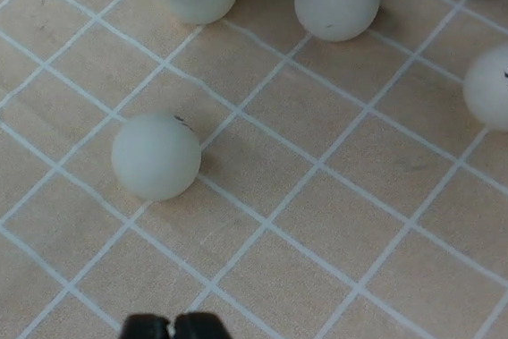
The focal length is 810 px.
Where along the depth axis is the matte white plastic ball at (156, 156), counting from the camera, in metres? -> 0.346 metres
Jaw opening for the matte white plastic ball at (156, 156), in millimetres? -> 39 millimetres
